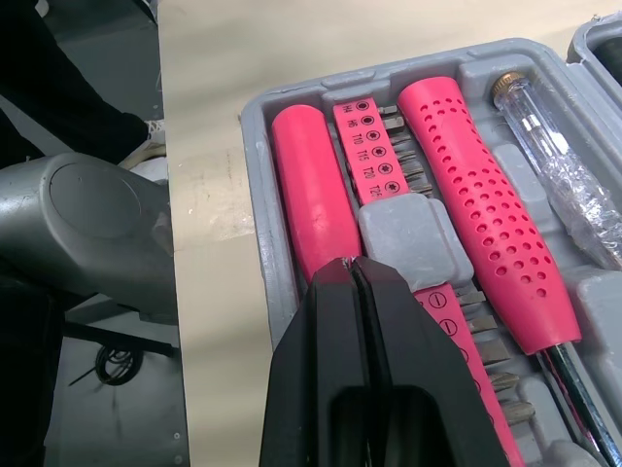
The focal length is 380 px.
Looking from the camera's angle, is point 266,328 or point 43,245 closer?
point 266,328

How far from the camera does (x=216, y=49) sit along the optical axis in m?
0.20

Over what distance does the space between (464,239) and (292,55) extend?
0.422 feet

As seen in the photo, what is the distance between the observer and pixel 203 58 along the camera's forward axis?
0.20 meters

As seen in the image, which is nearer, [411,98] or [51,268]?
[411,98]

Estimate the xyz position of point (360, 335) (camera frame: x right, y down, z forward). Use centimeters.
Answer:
(0.8, 1.8, 6.6)

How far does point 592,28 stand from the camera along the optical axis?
0.491 feet

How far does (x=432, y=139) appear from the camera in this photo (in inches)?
5.30

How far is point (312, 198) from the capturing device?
4.90 inches

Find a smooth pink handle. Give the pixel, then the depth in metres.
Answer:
(309,186), 0.127 metres

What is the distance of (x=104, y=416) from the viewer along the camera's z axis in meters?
0.77

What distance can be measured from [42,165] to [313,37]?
0.594 feet

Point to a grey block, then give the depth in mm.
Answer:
(413, 233), 117 mm

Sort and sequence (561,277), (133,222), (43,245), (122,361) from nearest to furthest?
(561,277)
(43,245)
(133,222)
(122,361)

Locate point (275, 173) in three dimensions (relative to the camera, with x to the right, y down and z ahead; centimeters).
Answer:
(-1.3, -2.2, 14.1)

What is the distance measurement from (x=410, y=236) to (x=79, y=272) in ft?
0.68

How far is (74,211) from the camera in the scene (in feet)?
0.76

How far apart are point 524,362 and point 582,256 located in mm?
41

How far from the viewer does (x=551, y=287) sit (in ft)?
0.34
